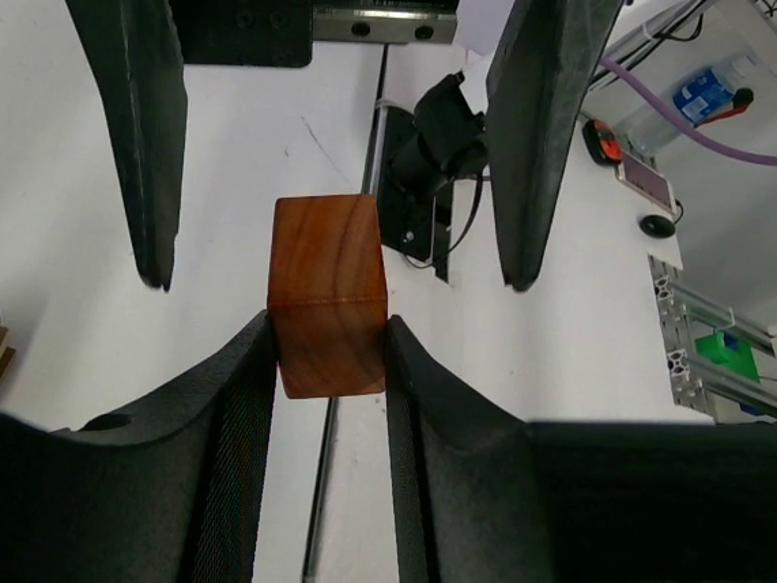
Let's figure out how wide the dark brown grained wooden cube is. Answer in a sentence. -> I'd estimate 29 mm.
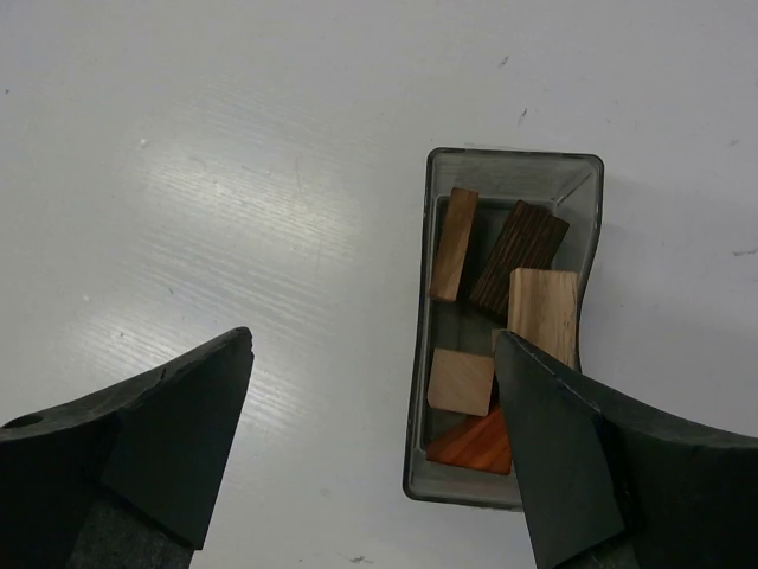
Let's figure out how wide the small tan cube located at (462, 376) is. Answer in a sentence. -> I'd estimate 31 mm.
